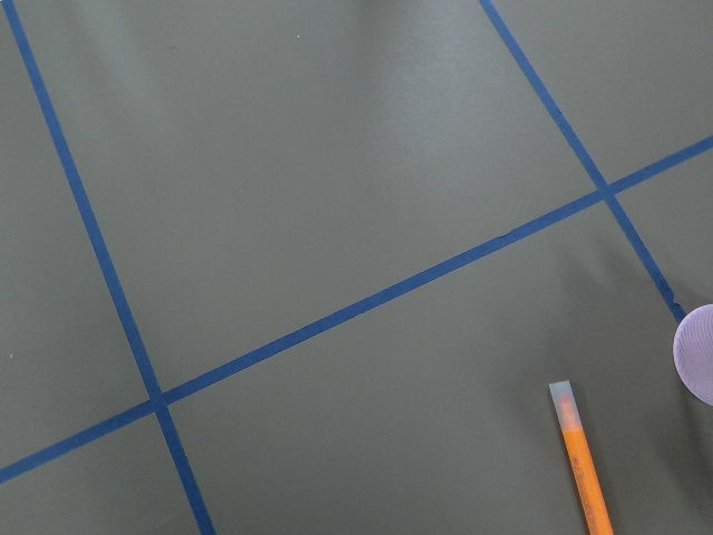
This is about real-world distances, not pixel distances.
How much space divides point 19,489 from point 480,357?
14.41 inches

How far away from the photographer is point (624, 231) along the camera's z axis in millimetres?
429

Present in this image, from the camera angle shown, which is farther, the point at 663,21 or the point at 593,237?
the point at 663,21

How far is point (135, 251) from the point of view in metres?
0.426

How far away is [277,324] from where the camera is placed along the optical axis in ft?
1.356

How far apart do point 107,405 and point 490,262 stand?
32.3cm

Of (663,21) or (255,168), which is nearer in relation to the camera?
(255,168)

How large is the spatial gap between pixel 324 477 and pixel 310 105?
0.307 metres

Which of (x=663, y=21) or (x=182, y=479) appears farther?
(x=663, y=21)

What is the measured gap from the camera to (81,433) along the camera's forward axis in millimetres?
396

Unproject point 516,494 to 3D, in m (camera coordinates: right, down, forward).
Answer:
(0.120, 0.168, 0.387)

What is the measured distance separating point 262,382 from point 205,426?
5.4 cm

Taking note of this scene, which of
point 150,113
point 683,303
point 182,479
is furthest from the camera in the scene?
point 150,113

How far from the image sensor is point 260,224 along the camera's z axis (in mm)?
431

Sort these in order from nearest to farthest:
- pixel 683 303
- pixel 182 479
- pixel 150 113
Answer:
1. pixel 182 479
2. pixel 683 303
3. pixel 150 113

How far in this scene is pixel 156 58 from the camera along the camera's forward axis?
46.2 cm

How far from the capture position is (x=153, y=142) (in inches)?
17.54

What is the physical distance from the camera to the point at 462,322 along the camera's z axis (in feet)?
1.357

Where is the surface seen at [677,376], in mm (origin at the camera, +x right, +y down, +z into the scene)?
(253, 84, 405)

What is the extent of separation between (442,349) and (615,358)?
136mm

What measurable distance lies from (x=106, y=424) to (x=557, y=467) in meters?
0.346

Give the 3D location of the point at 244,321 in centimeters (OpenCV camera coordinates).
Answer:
(-9.0, 4.2, 41.4)

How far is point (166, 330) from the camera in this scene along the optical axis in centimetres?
41.2
